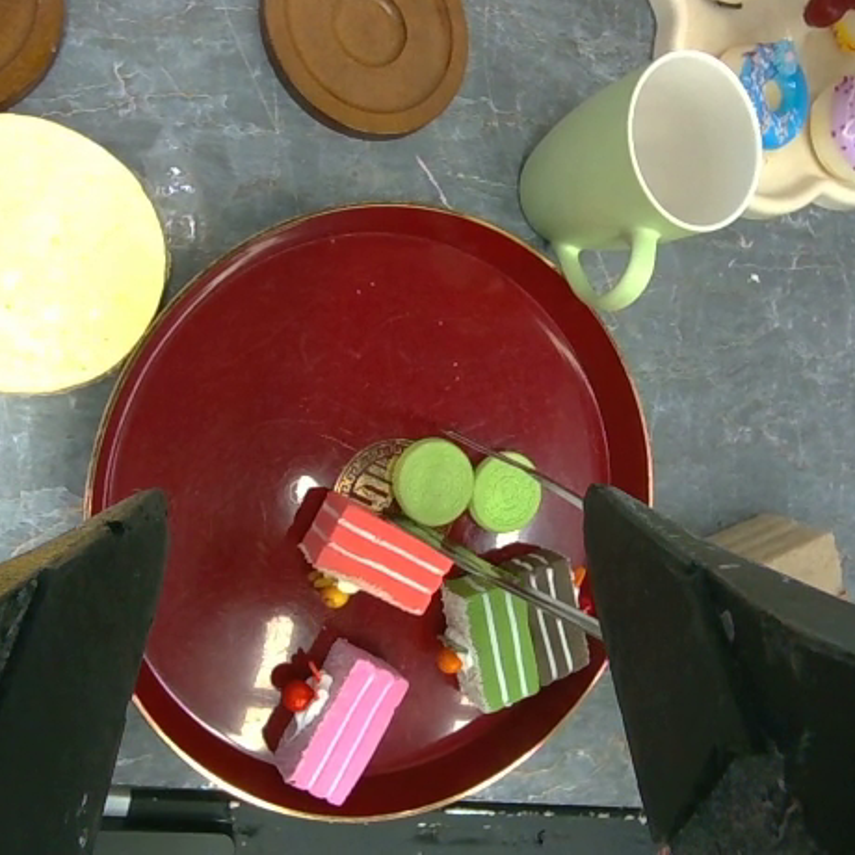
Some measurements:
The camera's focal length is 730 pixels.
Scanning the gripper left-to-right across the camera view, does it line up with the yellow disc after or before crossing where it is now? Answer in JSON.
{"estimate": "before"}
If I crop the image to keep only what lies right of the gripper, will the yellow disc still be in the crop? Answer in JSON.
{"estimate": "no"}
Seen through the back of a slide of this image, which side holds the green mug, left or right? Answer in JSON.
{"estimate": "left"}
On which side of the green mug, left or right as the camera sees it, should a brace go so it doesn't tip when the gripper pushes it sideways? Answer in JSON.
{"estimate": "right"}
